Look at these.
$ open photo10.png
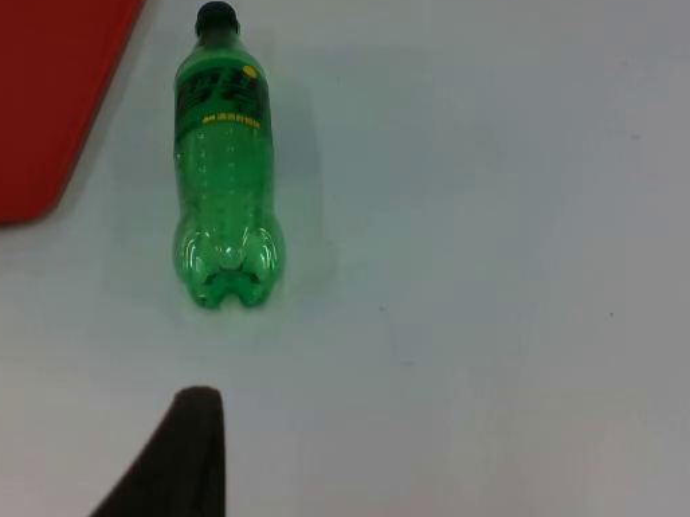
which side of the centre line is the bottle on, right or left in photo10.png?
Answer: left
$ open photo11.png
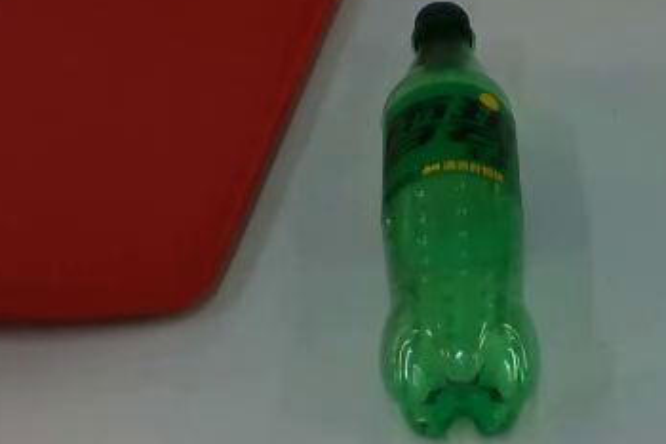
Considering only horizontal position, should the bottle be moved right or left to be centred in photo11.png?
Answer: left
